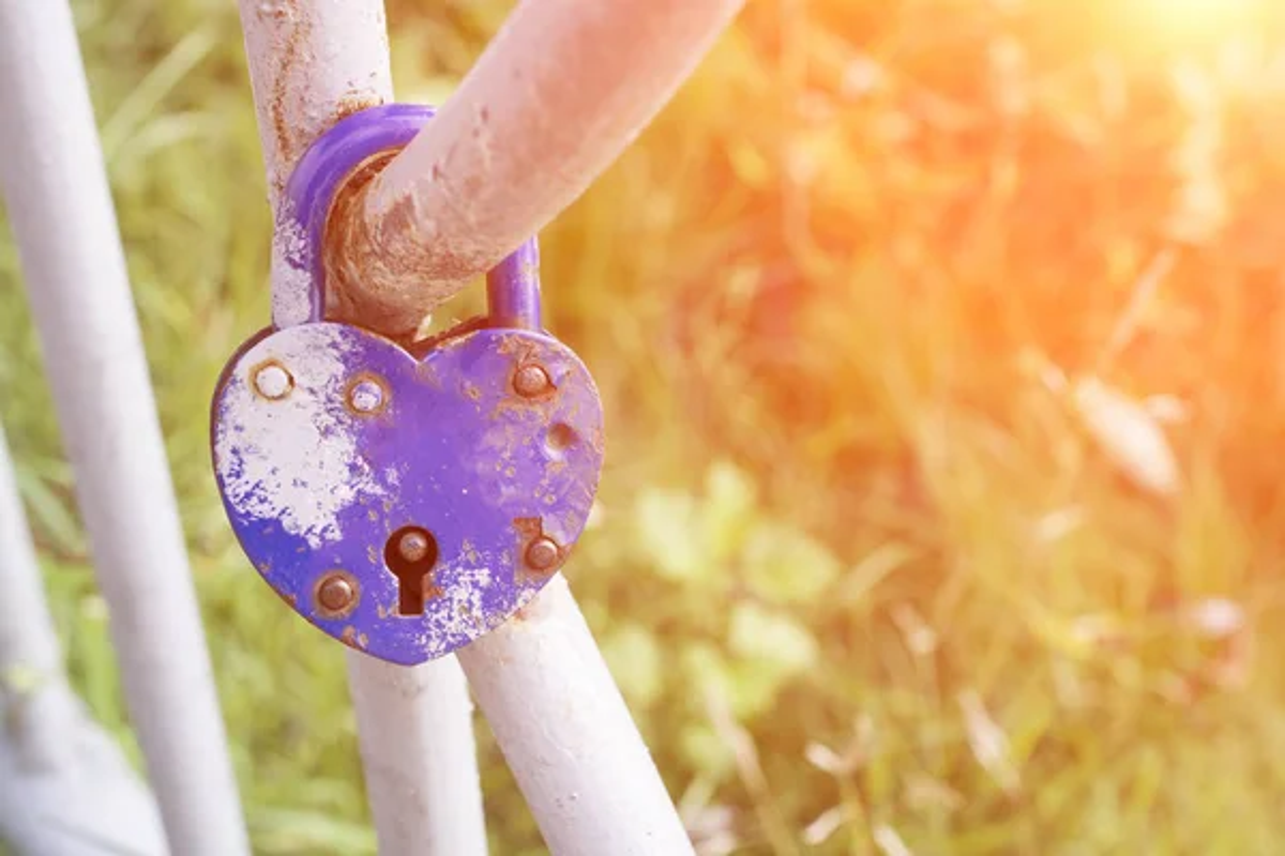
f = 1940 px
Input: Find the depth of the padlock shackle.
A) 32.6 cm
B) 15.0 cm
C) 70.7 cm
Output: A)
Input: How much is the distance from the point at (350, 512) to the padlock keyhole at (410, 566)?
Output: 1.4 cm.
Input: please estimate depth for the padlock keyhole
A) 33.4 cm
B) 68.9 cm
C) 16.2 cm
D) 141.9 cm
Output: A)
